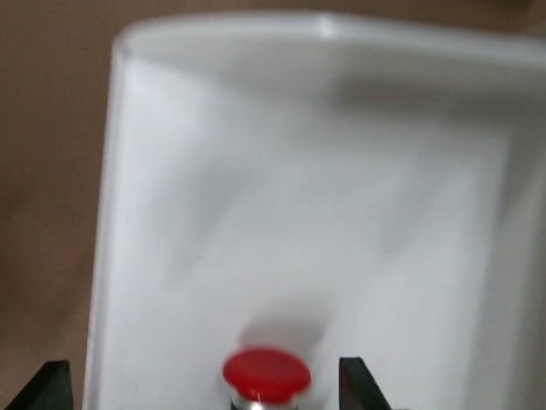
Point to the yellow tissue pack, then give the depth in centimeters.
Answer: This image doesn't seem to have a yellow tissue pack in it.
